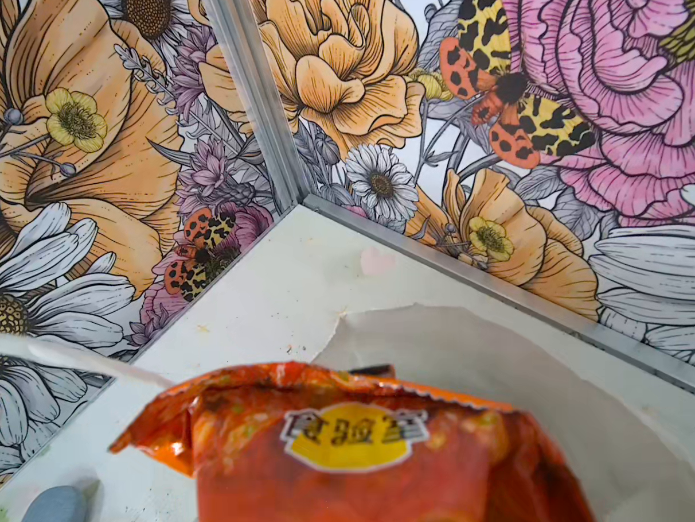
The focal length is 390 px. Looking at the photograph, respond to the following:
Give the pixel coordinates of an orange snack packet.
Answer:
[346,496]

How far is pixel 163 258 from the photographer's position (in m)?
0.568

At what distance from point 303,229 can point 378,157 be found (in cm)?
16.8

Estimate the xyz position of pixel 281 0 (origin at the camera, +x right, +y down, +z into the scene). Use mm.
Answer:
(-78, -280, 470)

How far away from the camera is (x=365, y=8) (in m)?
0.402

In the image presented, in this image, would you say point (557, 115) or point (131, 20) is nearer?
point (557, 115)

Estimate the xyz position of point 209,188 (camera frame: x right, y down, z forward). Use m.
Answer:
(-0.211, -0.100, 0.588)

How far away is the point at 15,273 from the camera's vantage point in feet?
1.413

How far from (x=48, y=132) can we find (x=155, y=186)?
12.9 cm

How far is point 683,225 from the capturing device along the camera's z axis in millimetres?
325

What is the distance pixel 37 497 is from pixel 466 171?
23.98 inches

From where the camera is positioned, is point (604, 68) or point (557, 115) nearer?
point (604, 68)

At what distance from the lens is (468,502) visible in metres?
0.069

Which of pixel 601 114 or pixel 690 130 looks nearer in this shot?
pixel 690 130

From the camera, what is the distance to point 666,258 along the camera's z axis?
0.349 m

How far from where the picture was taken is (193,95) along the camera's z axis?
52.2 cm

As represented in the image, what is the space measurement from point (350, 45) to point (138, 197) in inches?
12.65

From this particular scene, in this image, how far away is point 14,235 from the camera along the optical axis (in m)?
0.419
